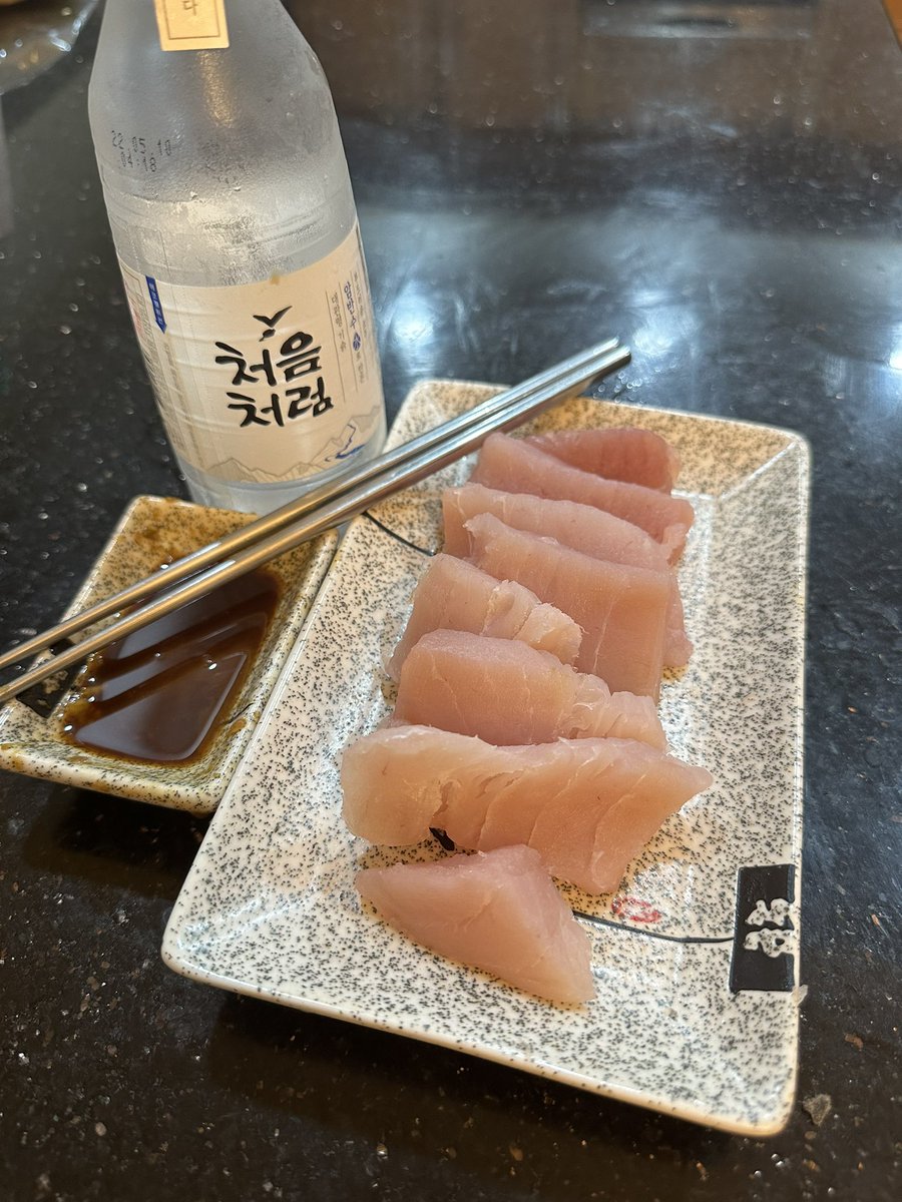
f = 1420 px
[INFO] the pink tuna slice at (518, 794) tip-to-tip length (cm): 8.8
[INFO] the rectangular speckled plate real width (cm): 15.9
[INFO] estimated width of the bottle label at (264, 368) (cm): 6.5
